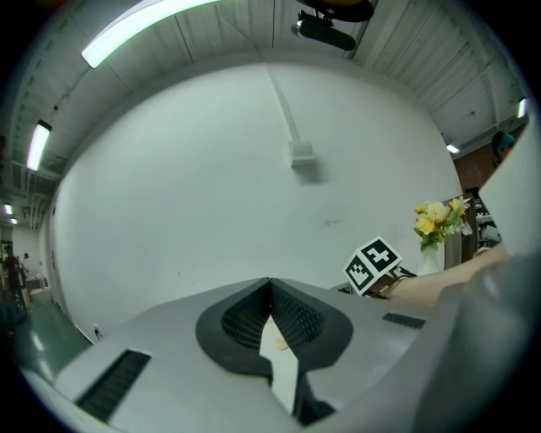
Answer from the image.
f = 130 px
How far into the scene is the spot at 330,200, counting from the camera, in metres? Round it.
0.43 m, roughly.

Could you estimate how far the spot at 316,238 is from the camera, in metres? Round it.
Estimated at 0.41 m.

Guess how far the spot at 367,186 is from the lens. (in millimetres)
The depth is 443 mm.

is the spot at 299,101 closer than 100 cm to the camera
yes

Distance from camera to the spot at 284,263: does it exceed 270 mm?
yes

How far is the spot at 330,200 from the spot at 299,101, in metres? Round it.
Roughly 0.51 m.

